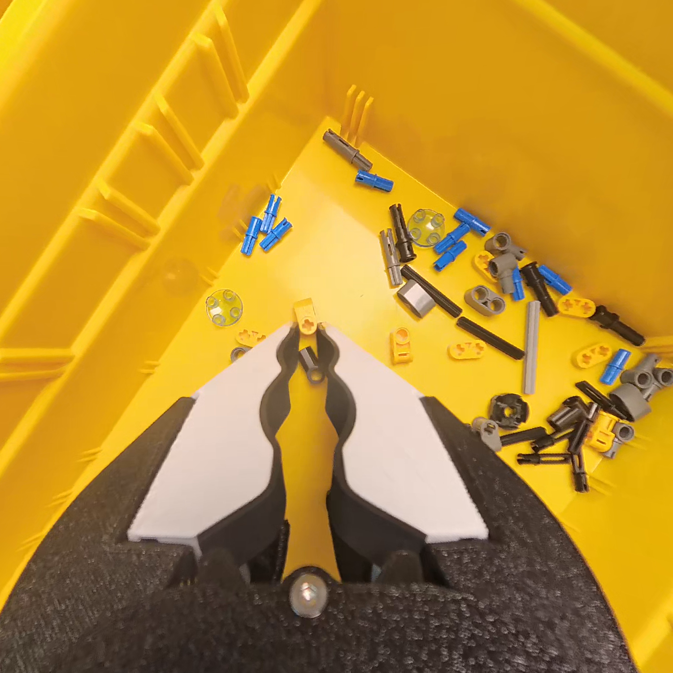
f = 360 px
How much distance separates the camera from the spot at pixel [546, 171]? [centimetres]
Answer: About 12.1 centimetres.
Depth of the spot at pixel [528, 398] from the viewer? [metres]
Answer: About 0.160 metres.
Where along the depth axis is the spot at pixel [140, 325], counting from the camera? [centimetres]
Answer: About 12.4 centimetres.
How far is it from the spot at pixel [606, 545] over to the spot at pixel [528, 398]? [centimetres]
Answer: About 5.9 centimetres.
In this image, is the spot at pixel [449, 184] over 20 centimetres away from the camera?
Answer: No.
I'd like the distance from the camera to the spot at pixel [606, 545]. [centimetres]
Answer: About 13.7 centimetres.
